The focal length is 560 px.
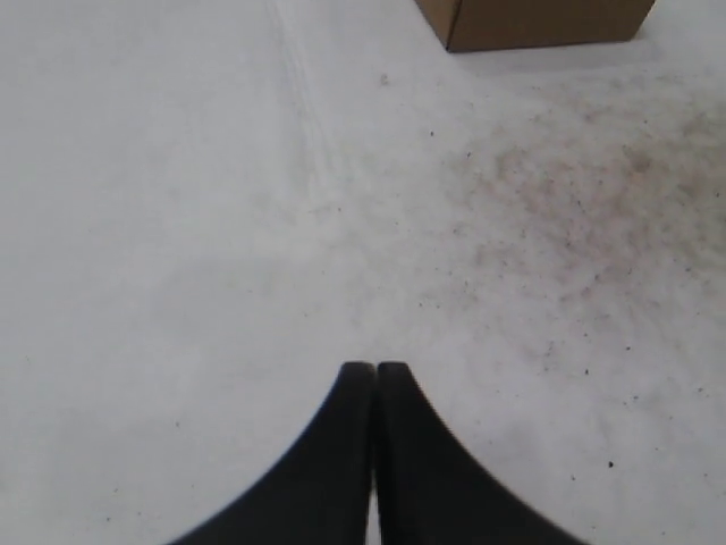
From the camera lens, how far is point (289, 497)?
69 millimetres

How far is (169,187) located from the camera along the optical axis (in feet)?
0.899

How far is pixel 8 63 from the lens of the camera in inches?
12.67

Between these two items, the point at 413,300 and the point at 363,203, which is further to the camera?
the point at 363,203

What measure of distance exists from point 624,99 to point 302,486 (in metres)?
0.368

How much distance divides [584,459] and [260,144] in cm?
21.3

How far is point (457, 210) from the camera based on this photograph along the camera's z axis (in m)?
0.286

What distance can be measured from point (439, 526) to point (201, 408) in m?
0.161

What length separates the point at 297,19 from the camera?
385mm

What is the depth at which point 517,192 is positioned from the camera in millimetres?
300

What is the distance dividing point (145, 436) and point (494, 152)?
0.747 feet

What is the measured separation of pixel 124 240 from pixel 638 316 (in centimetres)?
23.4

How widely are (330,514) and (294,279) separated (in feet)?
0.606

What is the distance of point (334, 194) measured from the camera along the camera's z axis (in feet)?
0.930

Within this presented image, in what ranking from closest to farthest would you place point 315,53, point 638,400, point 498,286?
point 638,400 < point 498,286 < point 315,53

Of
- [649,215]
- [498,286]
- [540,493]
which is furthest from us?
[649,215]

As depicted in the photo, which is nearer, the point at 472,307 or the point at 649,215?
the point at 472,307

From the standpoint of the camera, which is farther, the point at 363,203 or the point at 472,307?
the point at 363,203

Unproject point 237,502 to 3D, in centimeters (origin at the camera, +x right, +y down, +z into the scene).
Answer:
(-1.5, 3.1, 6.9)

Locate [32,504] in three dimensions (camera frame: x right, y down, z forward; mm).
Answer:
(-106, 82, 180)

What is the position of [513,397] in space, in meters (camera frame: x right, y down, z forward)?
(0.059, 0.059, 0.222)

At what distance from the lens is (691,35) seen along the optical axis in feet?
1.427

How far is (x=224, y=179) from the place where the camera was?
28.1 cm
